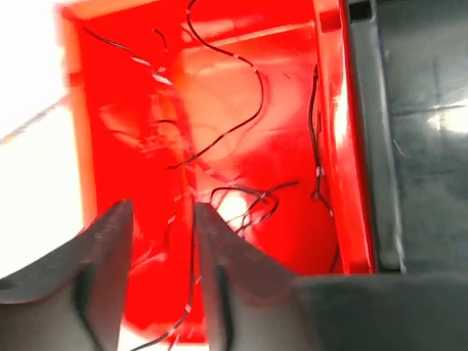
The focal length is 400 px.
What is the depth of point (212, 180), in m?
0.238
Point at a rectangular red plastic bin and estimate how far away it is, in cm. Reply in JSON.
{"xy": [272, 10], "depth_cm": 18.8}
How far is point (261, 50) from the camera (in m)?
0.223
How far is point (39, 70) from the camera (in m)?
0.298
